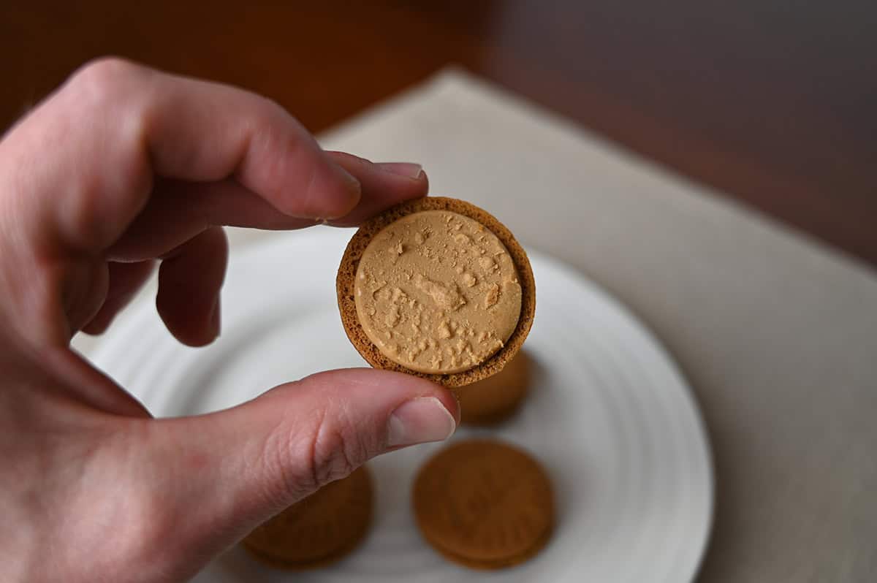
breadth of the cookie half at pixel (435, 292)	4.4 cm
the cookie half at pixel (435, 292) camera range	22.9 cm
